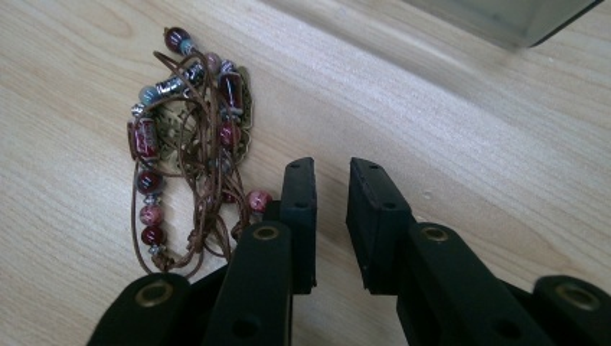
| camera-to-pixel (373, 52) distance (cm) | 12.4 |
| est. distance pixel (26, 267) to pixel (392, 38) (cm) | 16.9 |
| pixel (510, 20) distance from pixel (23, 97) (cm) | 20.0 |
